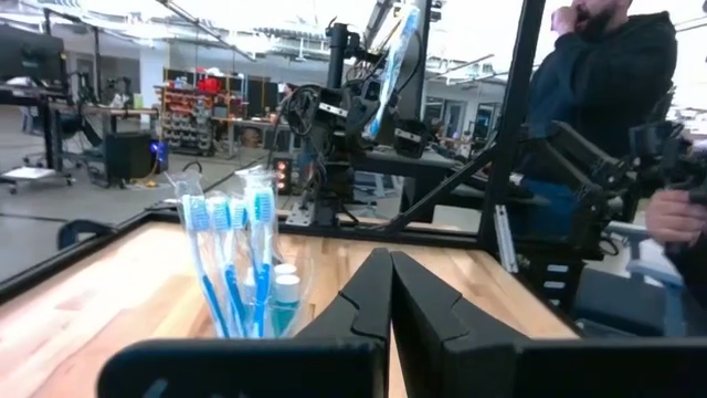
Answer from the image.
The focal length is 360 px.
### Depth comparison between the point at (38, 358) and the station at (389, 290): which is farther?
The point at (38, 358)

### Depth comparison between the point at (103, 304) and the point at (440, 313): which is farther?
The point at (103, 304)

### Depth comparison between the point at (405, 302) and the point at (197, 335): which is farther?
The point at (197, 335)

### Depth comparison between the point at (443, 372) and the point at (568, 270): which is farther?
The point at (568, 270)

